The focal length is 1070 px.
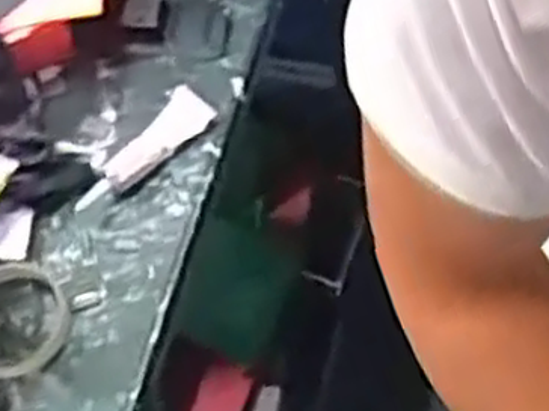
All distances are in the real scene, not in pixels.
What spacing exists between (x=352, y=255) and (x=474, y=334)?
827 millimetres

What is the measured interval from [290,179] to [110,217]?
2.174 ft

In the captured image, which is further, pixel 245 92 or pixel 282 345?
pixel 282 345

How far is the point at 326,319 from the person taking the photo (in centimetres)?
140.7

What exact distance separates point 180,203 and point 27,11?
20.4 centimetres

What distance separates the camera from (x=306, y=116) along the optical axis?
1500 mm

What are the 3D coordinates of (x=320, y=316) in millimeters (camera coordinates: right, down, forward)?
(60, 146, 1409)

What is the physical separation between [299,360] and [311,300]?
0.279 ft

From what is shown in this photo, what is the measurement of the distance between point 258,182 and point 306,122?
0.367 ft

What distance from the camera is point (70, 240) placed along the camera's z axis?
0.826 m

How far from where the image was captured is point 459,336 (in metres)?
0.462

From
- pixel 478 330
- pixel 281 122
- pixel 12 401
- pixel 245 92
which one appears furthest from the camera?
pixel 281 122

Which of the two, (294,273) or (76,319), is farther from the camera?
(294,273)

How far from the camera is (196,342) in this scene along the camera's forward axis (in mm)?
1348

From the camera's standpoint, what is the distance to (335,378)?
1.285m

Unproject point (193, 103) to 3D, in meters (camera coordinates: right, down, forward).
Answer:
(-0.066, -0.084, 0.871)

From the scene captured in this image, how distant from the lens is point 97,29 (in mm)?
900

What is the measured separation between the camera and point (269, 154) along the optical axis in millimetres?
1478

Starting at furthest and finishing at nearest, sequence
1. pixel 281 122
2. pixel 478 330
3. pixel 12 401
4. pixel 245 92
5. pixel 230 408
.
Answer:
pixel 281 122, pixel 230 408, pixel 245 92, pixel 12 401, pixel 478 330

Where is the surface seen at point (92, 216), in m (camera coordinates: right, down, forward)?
(-0.142, 0.008, 0.834)

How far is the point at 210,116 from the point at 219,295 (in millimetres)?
574

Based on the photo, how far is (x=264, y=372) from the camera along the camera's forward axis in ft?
4.500

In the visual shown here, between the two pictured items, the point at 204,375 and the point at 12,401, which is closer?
the point at 12,401
